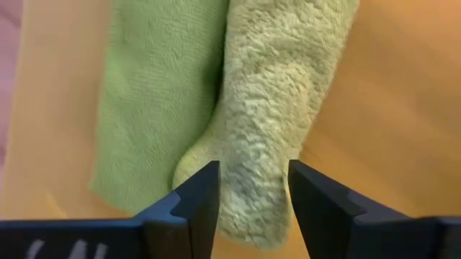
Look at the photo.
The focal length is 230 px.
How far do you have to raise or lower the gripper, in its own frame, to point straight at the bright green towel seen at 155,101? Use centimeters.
up 2.4 cm
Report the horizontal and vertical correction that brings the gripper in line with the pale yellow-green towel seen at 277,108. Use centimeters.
right 1.0 cm, then up 2.8 cm
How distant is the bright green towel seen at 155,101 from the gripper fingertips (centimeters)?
6.8 cm
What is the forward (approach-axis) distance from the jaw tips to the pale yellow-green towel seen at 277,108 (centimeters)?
0.6 cm
